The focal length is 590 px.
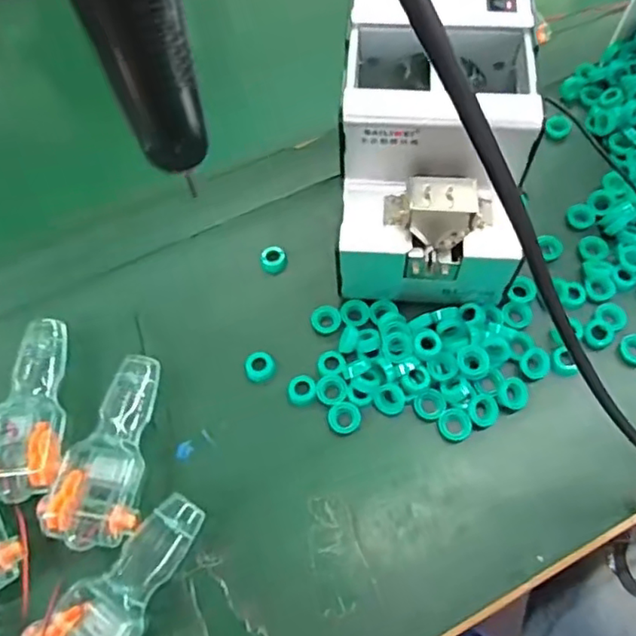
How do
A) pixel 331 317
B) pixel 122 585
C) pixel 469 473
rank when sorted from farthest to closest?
pixel 331 317
pixel 469 473
pixel 122 585

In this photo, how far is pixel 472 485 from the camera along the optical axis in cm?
39.7

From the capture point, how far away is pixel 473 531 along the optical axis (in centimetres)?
38.4

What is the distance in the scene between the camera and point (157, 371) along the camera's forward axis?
0.433m

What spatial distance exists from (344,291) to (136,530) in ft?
0.718

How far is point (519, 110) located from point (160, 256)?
30.5 centimetres

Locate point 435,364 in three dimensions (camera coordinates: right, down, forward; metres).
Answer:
(0.085, 0.033, 0.422)

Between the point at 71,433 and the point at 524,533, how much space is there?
0.314 meters

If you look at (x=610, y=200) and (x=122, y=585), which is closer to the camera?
(x=122, y=585)

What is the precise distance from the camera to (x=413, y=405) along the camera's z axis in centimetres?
41.7

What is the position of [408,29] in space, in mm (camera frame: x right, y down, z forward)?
(62, -199, 398)

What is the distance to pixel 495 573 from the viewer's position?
373mm

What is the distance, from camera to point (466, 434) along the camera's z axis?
41.0 cm

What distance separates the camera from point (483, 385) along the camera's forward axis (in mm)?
419

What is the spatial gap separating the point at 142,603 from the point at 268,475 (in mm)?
105

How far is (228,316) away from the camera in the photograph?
18.52 inches

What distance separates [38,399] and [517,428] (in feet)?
1.094

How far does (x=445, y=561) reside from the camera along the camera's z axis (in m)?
0.378

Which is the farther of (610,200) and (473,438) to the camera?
(610,200)

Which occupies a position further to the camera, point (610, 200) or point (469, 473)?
point (610, 200)

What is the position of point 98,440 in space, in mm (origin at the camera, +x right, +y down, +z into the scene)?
(-146, 81, 402)

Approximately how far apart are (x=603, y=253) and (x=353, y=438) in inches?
9.89

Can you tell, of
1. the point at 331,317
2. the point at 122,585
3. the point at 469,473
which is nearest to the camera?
the point at 122,585
